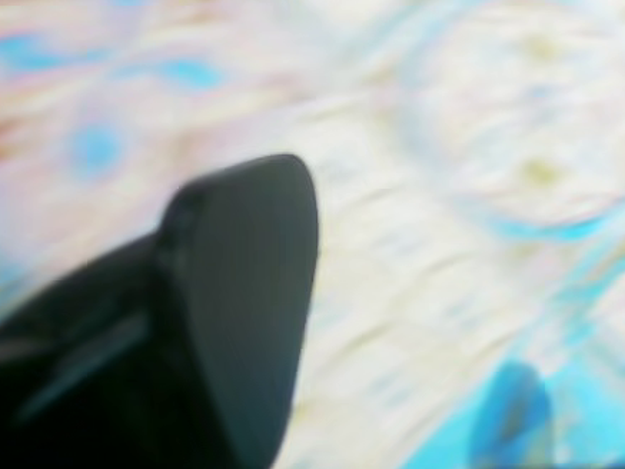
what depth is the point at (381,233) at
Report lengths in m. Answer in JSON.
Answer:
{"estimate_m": 0.229}
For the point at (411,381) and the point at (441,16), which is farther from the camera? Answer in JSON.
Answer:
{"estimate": "point at (441,16)"}
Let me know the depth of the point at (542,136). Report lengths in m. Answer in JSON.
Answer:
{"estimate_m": 0.239}
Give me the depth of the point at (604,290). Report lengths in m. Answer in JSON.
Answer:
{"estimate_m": 0.225}
